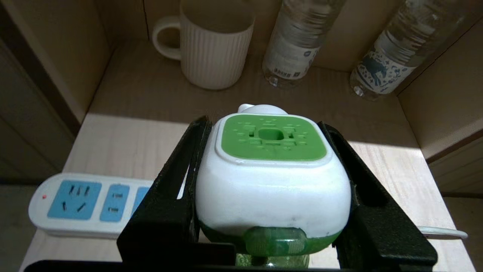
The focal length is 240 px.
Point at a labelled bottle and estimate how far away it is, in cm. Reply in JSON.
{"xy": [307, 16], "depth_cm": 29.7}
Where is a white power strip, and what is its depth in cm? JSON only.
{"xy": [84, 204], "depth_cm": 21.7}
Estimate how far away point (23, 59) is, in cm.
20.7
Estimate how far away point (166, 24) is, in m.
0.307
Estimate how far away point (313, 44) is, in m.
0.328
